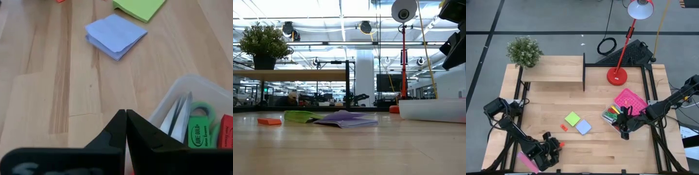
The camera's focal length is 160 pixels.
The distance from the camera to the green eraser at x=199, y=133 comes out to 17.4 cm.
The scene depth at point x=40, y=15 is 30.7 cm.
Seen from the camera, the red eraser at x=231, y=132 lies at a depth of 16.9 cm.
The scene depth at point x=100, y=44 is 24.8 cm.
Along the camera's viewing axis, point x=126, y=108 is 21.1 cm out.
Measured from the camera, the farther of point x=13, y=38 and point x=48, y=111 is point x=13, y=38.
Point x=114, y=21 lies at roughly 27.5 cm from the camera.
